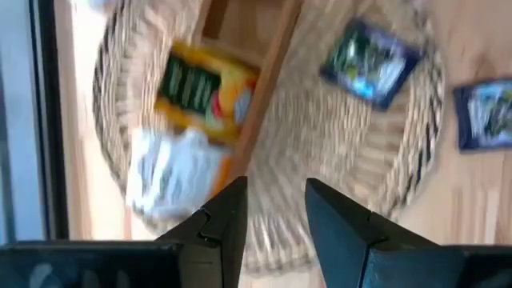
Seen from the camera, to align the gripper with the yellow-orange packet located at (203, 88), should I move the yellow-orange packet located at (203, 88) right or left? Right
Cropping away the lower part of the picture bit by bit, which of the yellow-orange packet located at (203, 88) or the white packet located at (173, 180) is the last to remain? The yellow-orange packet
Does the white packet located at (173, 180) lie within pixel columns 0 to width / 2? Yes
